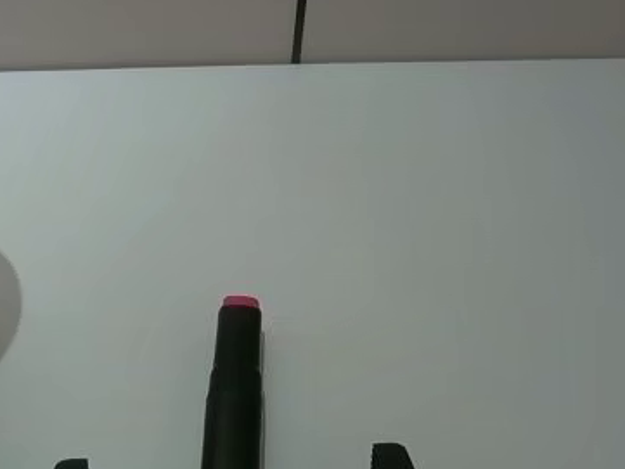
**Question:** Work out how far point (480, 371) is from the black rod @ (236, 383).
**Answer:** Around 7.9 cm

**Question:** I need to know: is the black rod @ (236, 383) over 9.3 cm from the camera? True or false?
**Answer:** True

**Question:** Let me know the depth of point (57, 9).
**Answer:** Around 30.7 cm

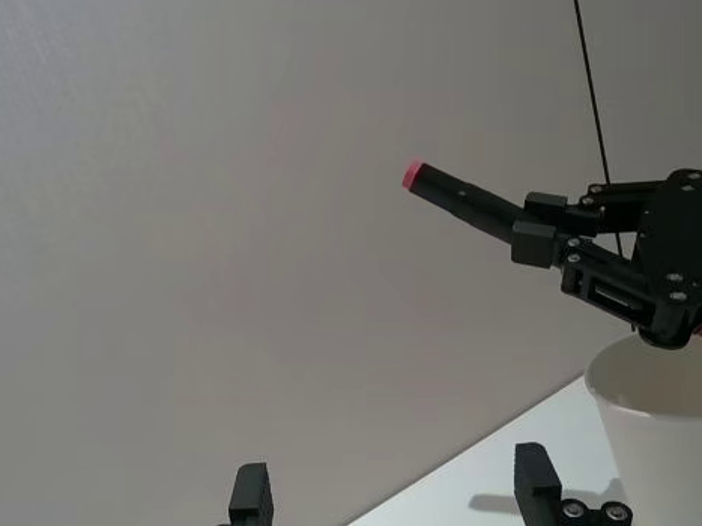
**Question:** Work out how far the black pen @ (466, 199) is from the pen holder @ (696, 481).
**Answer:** Around 15.8 cm

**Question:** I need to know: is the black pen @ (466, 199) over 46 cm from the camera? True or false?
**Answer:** False

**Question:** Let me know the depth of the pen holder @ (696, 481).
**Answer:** Around 24.8 cm

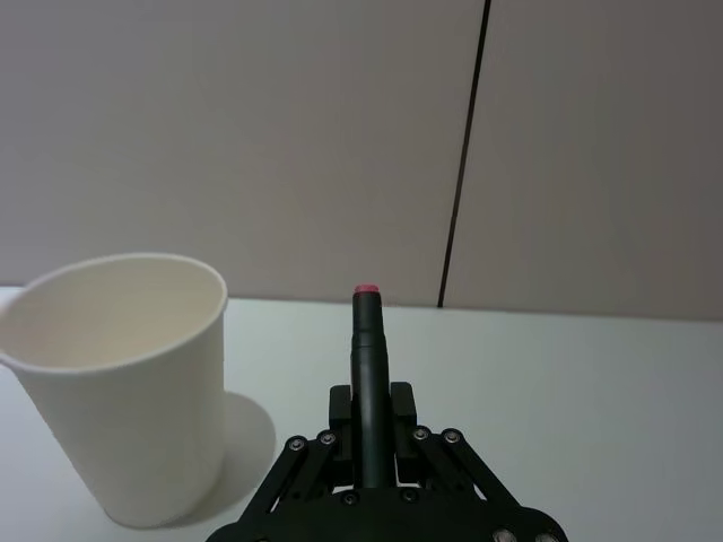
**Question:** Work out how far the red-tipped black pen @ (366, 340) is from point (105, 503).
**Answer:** Around 15.3 cm

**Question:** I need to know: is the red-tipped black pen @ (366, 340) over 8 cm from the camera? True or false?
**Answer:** True

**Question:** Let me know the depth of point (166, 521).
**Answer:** Around 22.0 cm

